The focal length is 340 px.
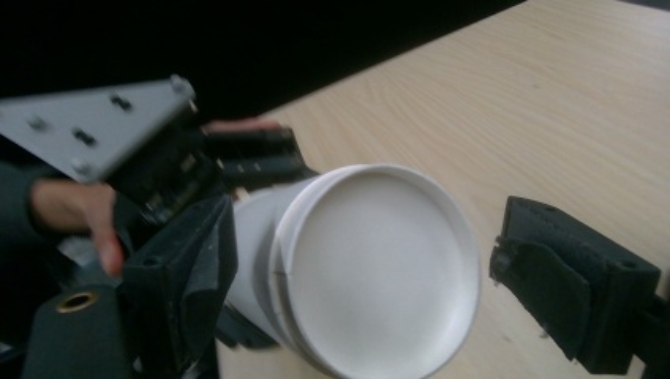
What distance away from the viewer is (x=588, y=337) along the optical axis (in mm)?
66

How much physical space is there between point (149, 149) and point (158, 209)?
0.100ft

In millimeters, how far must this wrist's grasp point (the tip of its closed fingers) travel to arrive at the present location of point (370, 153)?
265

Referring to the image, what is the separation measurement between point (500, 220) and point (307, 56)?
48.7 centimetres

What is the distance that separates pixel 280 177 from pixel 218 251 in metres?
0.129

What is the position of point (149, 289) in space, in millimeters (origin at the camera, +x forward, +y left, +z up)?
(61, 33, -18)

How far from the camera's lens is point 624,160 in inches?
11.33

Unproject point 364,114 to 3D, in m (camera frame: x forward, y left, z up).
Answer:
(0.425, -0.037, 0.093)

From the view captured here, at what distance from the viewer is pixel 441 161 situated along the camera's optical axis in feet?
1.106

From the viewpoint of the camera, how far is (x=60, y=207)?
0.202 meters

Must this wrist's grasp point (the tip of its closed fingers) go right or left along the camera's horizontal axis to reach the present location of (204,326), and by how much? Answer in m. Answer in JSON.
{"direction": "left", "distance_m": 0.036}

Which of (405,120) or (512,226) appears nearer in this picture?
(512,226)

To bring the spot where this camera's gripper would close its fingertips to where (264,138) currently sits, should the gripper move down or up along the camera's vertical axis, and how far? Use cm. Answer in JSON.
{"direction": "up", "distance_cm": 3.7}

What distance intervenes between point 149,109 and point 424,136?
0.281m

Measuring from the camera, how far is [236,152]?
204 mm

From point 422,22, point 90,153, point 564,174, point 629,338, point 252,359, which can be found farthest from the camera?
point 422,22

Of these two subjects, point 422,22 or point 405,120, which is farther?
point 422,22

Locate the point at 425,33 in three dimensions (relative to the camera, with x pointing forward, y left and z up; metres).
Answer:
(0.657, -0.176, 0.299)

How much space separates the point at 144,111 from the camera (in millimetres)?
154

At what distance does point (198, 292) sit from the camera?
6.7cm

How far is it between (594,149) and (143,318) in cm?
36.4

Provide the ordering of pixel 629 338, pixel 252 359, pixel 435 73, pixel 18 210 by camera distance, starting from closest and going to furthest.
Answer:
1. pixel 629 338
2. pixel 18 210
3. pixel 252 359
4. pixel 435 73

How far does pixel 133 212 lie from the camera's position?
16.9cm

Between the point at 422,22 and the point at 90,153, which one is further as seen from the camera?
the point at 422,22

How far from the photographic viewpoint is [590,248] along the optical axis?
0.066m

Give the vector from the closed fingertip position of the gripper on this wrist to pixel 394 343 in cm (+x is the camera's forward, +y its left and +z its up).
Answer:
(-2.0, -0.7, -3.5)

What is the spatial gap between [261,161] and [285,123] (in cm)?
25.5
